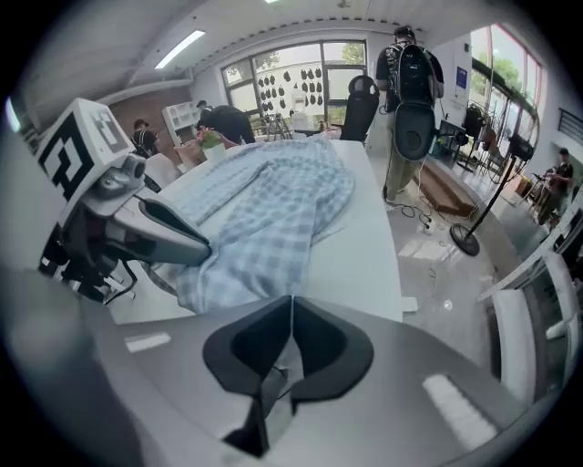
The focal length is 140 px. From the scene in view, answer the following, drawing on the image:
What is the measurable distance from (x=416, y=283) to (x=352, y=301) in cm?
108.7

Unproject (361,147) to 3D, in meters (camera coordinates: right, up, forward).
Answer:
(0.250, 0.311, 0.446)

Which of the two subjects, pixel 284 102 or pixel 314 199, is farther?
pixel 284 102

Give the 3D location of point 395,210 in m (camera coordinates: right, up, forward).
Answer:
(1.083, 0.207, 1.279)

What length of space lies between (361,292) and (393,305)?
0.110 ft

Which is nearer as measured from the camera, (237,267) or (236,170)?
(237,267)

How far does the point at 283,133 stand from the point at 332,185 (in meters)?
3.349

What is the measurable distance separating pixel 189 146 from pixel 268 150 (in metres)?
1.116

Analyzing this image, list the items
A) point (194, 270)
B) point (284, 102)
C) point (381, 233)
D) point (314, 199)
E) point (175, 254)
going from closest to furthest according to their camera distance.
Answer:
point (175, 254)
point (194, 270)
point (381, 233)
point (314, 199)
point (284, 102)

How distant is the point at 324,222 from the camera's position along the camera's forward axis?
180mm

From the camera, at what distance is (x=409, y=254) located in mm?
917

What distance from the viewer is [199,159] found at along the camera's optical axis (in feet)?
3.634

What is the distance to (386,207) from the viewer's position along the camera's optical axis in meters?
1.290

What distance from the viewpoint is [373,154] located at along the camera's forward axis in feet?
8.019

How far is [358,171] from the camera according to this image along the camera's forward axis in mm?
292

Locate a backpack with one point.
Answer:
[410, 83]

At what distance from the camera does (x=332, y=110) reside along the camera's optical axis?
2.585 metres

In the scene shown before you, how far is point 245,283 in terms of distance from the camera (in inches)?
4.81
